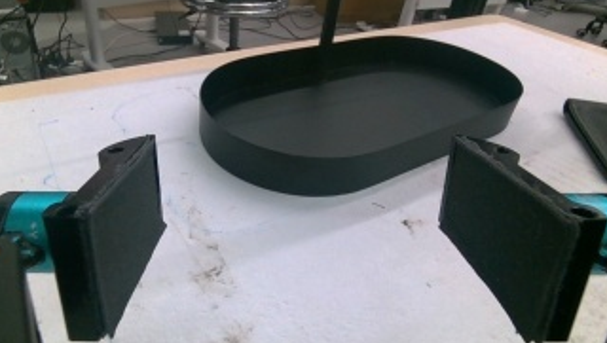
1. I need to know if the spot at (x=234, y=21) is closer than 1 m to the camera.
No
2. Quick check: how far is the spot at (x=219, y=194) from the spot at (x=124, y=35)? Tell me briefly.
approx 2.170 m
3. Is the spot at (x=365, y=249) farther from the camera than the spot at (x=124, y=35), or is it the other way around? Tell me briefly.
It's the spot at (x=124, y=35).
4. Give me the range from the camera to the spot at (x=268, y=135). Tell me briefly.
It's about 0.312 m away.
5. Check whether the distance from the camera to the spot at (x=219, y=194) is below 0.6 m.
Yes
